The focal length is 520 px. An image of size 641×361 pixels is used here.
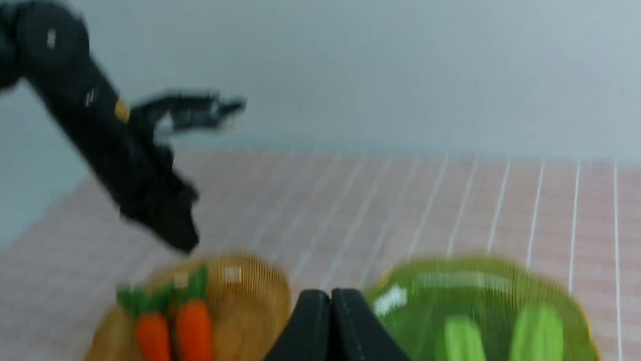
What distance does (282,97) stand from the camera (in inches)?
35.07

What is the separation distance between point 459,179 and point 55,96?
0.64 metres

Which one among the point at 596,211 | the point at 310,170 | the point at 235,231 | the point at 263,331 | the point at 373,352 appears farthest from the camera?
the point at 310,170

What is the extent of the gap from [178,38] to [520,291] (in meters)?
0.66

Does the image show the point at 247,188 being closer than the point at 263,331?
No

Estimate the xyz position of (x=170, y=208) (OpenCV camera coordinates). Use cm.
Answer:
(-14.5, 2.7, 50.8)

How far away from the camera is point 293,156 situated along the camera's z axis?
40.70 inches

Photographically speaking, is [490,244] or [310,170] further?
[310,170]

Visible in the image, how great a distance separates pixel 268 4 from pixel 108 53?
0.35 meters

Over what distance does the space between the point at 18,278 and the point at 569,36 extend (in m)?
0.89

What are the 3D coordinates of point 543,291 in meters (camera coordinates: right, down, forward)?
(0.243, 0.121, 0.576)

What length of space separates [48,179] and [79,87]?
2.343ft

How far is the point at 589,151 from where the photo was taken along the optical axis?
2.483 feet

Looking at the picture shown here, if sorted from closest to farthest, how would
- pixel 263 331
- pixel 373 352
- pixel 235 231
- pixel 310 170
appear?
pixel 373 352
pixel 263 331
pixel 235 231
pixel 310 170

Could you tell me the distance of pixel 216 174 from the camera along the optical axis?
3.445 ft

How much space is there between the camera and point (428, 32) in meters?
0.74

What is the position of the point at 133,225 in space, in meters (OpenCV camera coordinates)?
(-0.334, 0.080, 0.933)

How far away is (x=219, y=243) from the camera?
832 mm

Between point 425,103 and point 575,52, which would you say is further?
point 425,103

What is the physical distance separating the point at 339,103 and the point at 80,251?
50.2 centimetres

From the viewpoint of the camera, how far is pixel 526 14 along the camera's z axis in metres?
0.68

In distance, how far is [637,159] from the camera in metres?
0.74

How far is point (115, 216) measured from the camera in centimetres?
97.8
